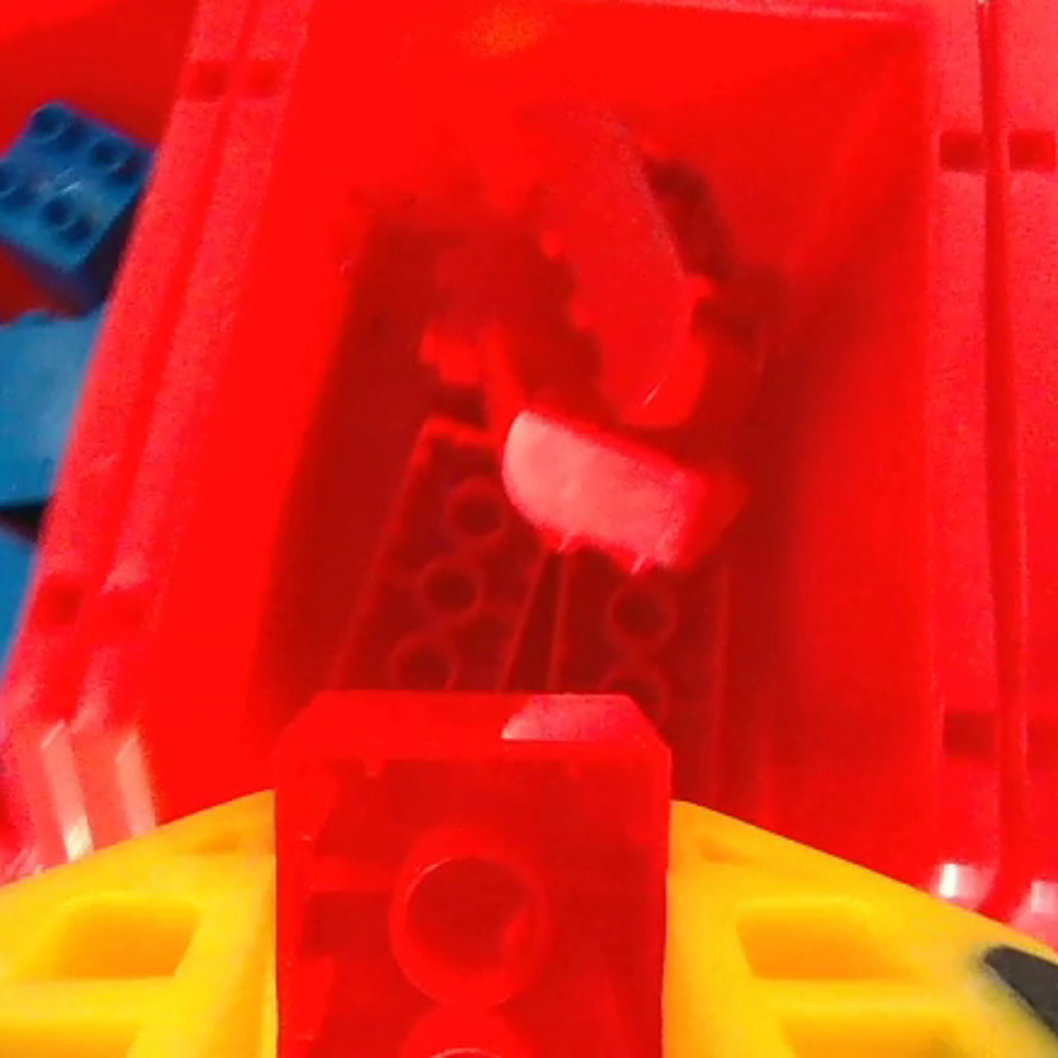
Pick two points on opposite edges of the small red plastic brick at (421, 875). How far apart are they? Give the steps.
Physical size ≈ 2.9 cm
Opposite edges: (279, 875), (664, 875)
Apparent size = 664 - 279 = 385 px
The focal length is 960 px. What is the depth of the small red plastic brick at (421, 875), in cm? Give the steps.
Distance from the camera = focal length × physical size / apparent size = 960 × 2.9 / 385 = 7.2 cm
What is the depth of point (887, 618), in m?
0.136
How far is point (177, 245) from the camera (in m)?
0.146
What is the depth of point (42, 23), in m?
0.184
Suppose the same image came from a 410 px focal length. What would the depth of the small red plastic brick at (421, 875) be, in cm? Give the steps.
Distance from the camera = focal length × physical size / apparent size = 410 × 2.9 / 385 = 3.1 cm
